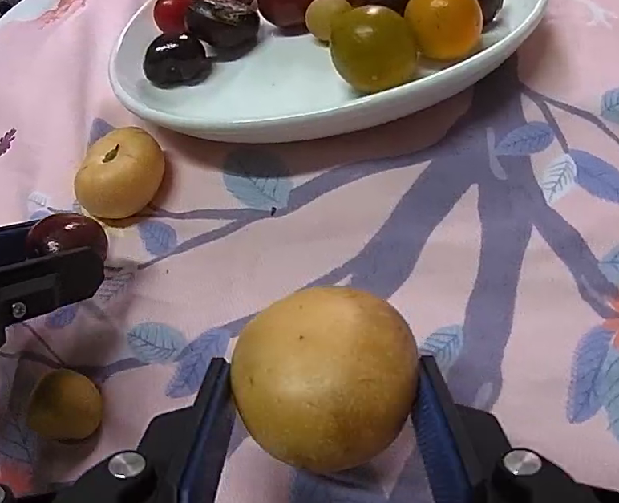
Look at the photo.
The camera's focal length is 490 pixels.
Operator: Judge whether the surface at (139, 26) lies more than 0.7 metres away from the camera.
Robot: no
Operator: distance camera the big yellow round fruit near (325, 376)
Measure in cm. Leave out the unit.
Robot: 10.0
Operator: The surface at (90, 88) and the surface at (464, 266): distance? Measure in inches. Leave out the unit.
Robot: 11.0
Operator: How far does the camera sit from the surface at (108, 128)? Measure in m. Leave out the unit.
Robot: 0.272
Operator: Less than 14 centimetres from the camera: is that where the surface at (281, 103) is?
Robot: no
